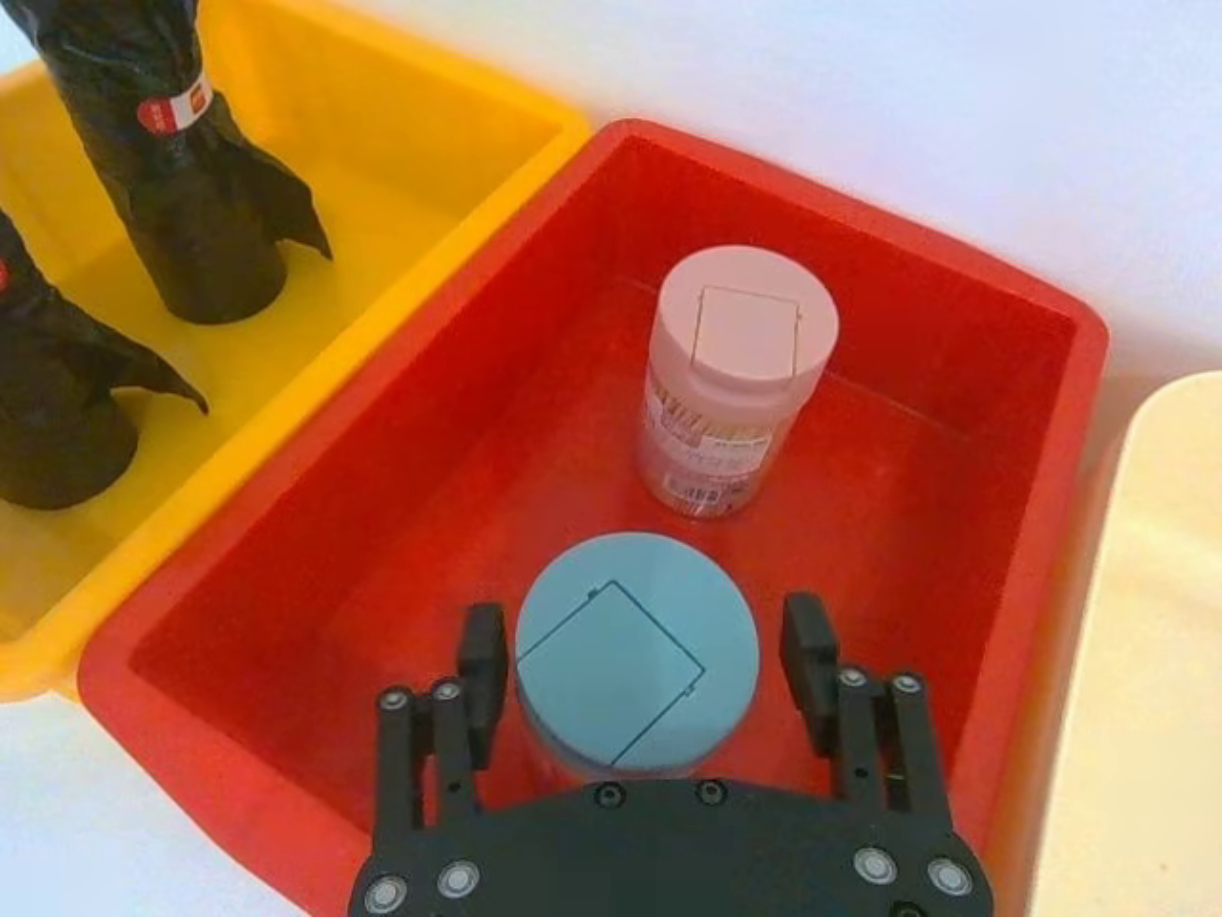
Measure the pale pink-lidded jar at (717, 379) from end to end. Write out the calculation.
Physical span ~ 8.7 cm
Opposite edges: (662, 499), (776, 255)
Span in pixels = sqrt((776 - 662)**2 + (499 - 255)**2) = 269 px
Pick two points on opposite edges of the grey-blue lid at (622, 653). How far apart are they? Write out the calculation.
Physical span ~ 4.8 cm
Opposite edges: (516, 653), (757, 653)
Span in pixels = 757 - 516 = 241 px
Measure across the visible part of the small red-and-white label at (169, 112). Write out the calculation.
Physical span ~ 2.4 cm
Opposite edges: (143, 125), (213, 91)
Span in pixels = sqrt((213 - 143)**2 + (125 - 91)**2) = 78 px
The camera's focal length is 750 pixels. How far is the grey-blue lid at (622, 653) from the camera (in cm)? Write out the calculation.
Depth = focal length * physical span / span in pixels = 750 * 4.8 / 241 = 14.9 cm
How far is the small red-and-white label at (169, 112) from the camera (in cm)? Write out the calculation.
Depth = focal length * physical span / span in pixels = 750 * 2.4 / 78 = 23.1 cm
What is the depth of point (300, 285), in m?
0.303
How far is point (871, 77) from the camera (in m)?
0.233
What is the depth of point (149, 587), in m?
0.162
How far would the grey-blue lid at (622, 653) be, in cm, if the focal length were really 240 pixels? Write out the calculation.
Depth = focal length * physical span / span in pixels = 240 * 4.8 / 241 = 4.8 cm
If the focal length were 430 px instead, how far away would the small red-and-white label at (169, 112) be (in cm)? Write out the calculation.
Depth = focal length * physical span / span in pixels = 430 * 2.4 / 78 = 13.2 cm
